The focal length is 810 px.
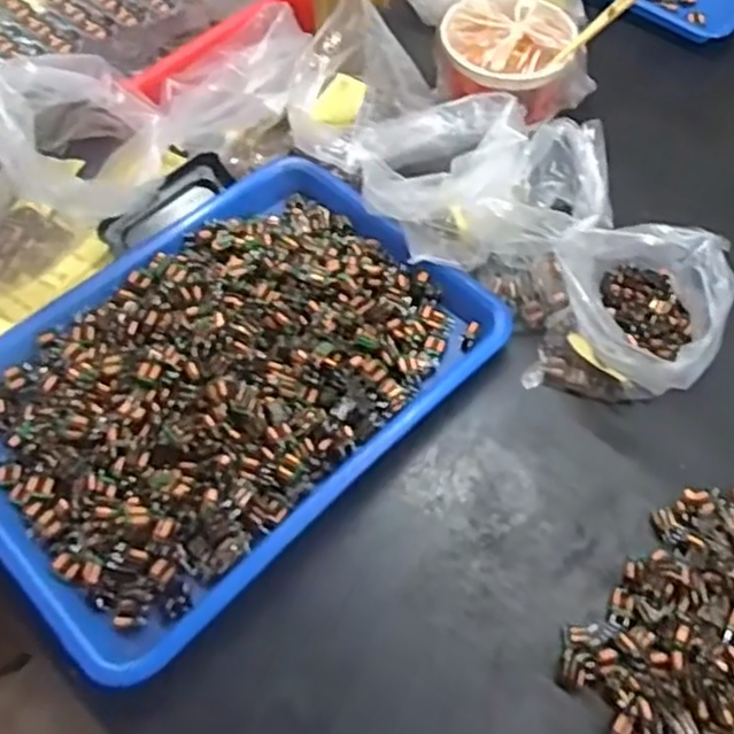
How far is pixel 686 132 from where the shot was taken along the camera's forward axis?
69.6 centimetres

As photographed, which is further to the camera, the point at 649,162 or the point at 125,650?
the point at 649,162

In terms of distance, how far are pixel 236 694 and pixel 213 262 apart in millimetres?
289

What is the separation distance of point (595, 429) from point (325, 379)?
187 millimetres

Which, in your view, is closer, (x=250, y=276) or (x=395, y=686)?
(x=395, y=686)

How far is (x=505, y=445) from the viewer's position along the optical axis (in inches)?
21.54

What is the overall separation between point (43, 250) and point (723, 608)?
533 mm

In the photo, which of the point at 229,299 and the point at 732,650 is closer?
the point at 732,650

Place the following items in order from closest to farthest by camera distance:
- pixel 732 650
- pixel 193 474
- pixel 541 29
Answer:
pixel 732 650
pixel 193 474
pixel 541 29

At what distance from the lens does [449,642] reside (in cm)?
49.9

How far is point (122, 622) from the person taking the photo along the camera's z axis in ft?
1.65

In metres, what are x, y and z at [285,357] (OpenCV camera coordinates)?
(-0.052, -0.008, 0.549)

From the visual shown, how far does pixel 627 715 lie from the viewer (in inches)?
17.67

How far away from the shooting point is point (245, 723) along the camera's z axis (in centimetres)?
48.1

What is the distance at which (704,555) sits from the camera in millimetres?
478

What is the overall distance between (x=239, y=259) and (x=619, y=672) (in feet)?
1.23

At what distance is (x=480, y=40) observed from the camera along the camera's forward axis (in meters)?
0.64

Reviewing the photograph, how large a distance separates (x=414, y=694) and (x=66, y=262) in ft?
1.29

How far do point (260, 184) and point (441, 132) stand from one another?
0.15 metres

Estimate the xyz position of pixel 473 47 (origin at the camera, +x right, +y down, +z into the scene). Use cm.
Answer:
(8.8, -26.5, 64.0)

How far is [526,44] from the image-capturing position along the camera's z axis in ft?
2.07

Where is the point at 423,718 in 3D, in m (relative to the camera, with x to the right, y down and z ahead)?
(0.035, 0.196, 0.487)

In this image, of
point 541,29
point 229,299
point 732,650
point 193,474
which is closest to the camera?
point 732,650
